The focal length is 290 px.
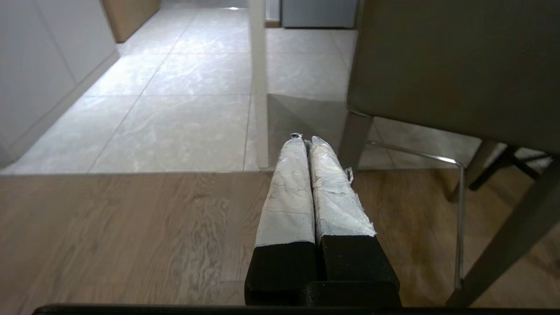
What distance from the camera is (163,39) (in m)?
2.122

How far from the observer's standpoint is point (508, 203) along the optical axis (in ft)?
3.284

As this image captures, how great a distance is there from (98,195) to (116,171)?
12.1cm

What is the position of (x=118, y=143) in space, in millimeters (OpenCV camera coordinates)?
(-692, -80, 1214)

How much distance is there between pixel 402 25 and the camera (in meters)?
0.361

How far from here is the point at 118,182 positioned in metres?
1.053

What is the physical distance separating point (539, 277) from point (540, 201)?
55.1 cm

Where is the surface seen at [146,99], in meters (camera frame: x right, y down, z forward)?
(-0.700, -0.330, 1.489)

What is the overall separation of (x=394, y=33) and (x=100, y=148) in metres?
1.228

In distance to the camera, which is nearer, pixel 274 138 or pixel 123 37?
pixel 274 138

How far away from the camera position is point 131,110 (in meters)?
1.414

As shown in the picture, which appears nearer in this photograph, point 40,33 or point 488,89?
point 488,89

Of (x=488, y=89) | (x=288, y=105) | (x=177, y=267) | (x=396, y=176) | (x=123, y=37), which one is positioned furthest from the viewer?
(x=123, y=37)

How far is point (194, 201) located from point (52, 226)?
44.8 cm

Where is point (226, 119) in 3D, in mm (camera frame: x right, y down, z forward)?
(-257, -205, 1359)

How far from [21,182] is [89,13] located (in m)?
1.040

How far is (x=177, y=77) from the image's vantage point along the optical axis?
5.458ft

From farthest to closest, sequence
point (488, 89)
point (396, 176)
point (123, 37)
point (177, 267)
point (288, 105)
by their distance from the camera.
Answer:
point (123, 37), point (288, 105), point (396, 176), point (177, 267), point (488, 89)

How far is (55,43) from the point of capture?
4.311ft

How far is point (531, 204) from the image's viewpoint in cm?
46.7

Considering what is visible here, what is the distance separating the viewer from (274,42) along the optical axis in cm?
208.8

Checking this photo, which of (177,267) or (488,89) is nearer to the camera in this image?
(488,89)
